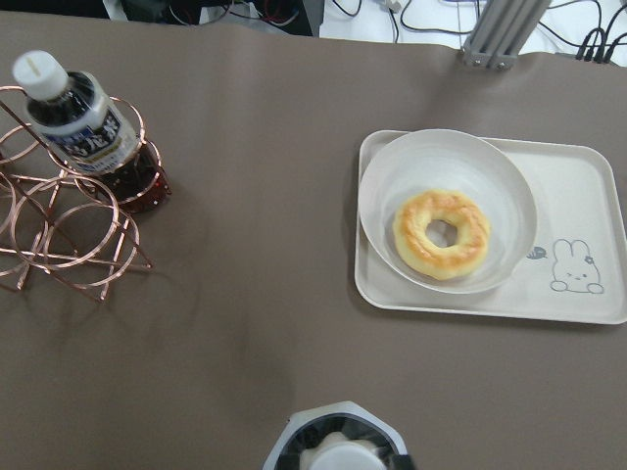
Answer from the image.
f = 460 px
Which has the larger depth value, pixel (209, 215) or pixel (325, 421)?
=> pixel (209, 215)
Relative to the camera, is pixel (396, 60) farther off than pixel (62, 350)? Return a boolean.
=> true
So how far is pixel (257, 289) from pixel (333, 68)? No need to be exact.
=> 0.31 m
Now find how far pixel (209, 215) is from pixel (62, 350). No need to be exact.
=> 0.20 m
Pixel (493, 164) is less than 0.27 m from camera, true? Return a boolean.
=> false
